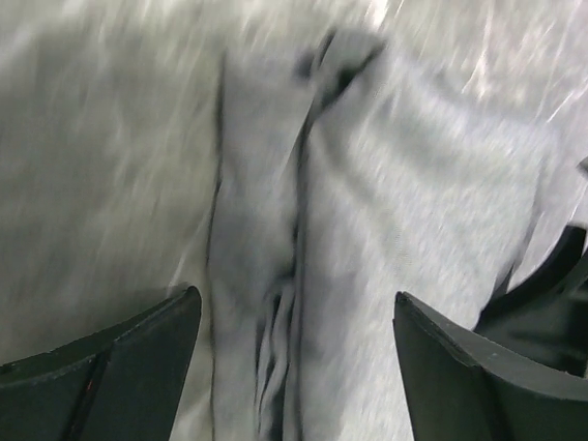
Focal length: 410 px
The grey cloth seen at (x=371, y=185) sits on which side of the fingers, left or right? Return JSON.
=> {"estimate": "right"}
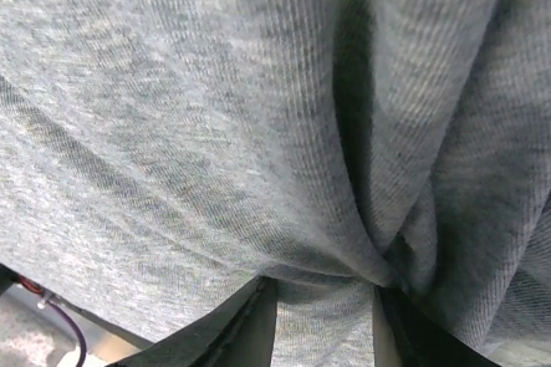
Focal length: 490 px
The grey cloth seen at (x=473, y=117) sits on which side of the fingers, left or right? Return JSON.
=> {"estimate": "right"}
